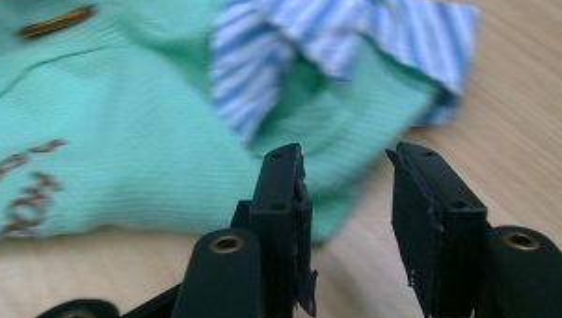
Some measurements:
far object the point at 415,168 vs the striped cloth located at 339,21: the striped cloth located at 339,21
